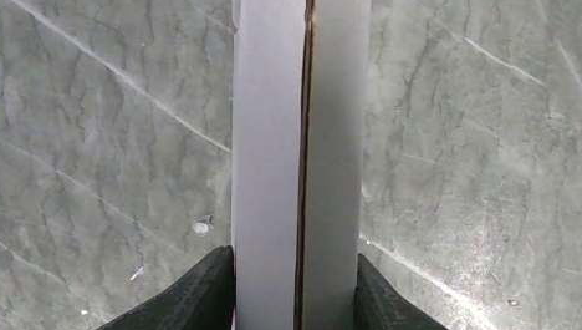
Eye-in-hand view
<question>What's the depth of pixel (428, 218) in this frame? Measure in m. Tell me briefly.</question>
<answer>The distance from the camera to pixel (428, 218) is 0.187 m.</answer>
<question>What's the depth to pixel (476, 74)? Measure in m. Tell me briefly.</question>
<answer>From the lens, pixel (476, 74) is about 0.182 m away.</answer>
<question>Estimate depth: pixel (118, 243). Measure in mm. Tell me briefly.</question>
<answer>Pixel (118, 243) is at a depth of 191 mm.</answer>
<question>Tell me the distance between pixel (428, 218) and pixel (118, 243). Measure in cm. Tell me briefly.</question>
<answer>Measured point to point, pixel (428, 218) and pixel (118, 243) are 11.0 cm apart.</answer>
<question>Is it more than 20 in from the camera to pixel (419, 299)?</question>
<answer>no</answer>
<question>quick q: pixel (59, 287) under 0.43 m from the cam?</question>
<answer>yes</answer>
